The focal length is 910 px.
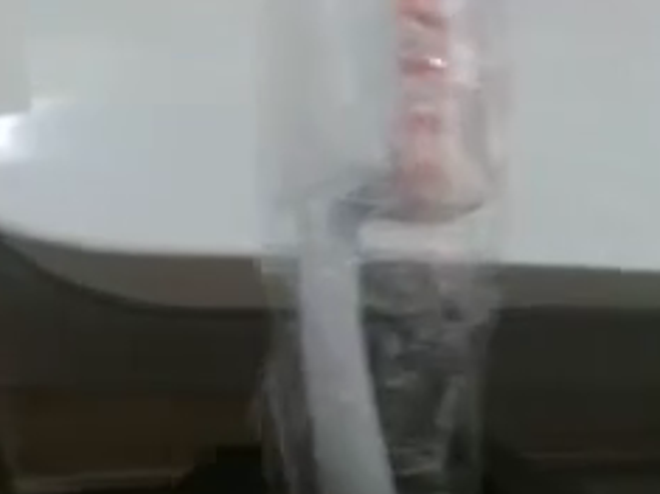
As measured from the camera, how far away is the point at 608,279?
0.114 meters

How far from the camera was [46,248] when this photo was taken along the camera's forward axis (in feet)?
0.327

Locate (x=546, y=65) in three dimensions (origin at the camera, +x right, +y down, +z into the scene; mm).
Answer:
(46, -39, 204)

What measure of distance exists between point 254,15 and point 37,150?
5.6cm

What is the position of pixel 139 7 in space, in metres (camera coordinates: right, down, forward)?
(-0.040, -0.049, 0.189)

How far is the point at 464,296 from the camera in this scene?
0.313 ft

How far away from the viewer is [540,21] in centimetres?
20.9

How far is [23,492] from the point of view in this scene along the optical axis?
5.53 inches

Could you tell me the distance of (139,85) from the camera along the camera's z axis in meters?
0.180

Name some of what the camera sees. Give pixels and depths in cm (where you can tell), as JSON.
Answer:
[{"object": "clear wrapper", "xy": [380, 211]}, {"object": "white tray", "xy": [68, 102], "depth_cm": 17.4}]

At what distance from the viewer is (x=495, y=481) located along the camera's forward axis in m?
0.090

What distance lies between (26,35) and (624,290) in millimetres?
125

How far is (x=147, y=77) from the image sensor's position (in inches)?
7.14
